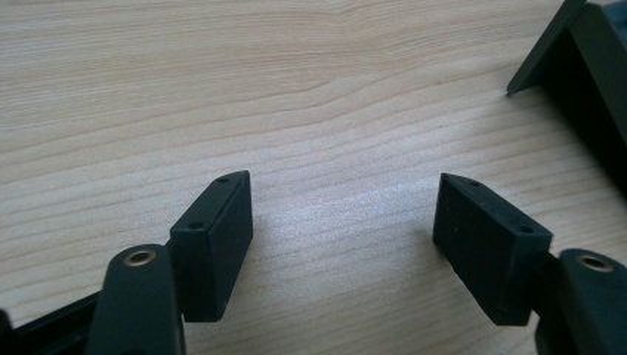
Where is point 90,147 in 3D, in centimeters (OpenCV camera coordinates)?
(-8.6, -1.2, 12.4)

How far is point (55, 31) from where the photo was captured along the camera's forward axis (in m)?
0.16

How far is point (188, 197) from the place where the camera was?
11.4 cm

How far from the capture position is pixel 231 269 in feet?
0.25

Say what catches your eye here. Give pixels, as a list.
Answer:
- basket (574, 59)

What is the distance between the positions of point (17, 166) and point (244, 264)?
0.10 metres

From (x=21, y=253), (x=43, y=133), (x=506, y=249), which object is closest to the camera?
(x=506, y=249)

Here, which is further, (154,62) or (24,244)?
(154,62)

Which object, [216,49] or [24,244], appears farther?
[216,49]

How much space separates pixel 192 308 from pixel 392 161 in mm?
85

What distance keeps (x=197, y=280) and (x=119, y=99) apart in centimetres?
10.6

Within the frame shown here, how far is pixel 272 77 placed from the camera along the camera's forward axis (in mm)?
143

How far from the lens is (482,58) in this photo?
0.15m

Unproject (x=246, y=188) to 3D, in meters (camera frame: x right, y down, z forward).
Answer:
(-0.018, 0.003, 0.088)

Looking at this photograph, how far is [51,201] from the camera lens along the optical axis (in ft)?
0.37

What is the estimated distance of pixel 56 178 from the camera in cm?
11.7

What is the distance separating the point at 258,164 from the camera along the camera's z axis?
121 mm
